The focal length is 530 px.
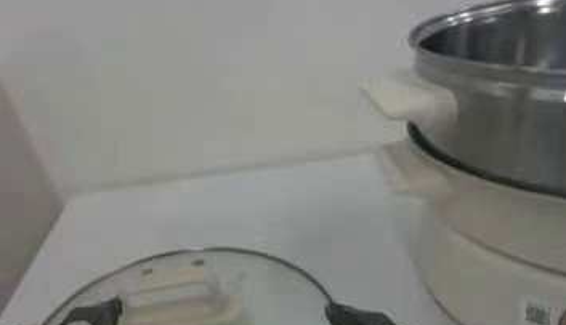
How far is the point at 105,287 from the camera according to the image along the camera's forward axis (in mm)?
518

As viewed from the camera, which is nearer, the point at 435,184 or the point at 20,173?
the point at 435,184

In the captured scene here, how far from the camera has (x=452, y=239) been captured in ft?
1.322

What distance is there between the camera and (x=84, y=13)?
0.676 meters

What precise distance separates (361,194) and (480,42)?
0.761ft

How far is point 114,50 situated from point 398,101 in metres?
0.462

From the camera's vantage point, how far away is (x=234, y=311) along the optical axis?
0.437m

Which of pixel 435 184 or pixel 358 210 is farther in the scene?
pixel 358 210

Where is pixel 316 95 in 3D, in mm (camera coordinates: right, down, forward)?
(43, -92, 745)

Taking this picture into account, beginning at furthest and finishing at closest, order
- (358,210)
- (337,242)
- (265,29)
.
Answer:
1. (265,29)
2. (358,210)
3. (337,242)

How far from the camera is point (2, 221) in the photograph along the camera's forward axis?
0.772 metres

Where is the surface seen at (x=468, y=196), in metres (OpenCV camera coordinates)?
(0.121, 0.023, 0.368)

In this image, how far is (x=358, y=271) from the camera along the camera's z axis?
0.524m

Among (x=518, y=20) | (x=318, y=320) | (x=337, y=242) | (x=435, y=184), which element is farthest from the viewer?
(x=337, y=242)

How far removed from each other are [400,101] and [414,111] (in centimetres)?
1.4

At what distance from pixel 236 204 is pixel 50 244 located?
23.8 centimetres

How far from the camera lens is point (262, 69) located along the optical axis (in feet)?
2.380

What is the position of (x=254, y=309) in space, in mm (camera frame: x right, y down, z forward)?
(-27, 135, 482)

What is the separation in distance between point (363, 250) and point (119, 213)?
0.321 metres

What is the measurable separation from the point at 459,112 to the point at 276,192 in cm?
36.1

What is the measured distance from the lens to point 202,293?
437mm

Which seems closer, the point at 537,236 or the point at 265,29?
the point at 537,236

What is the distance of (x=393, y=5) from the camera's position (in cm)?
71.0
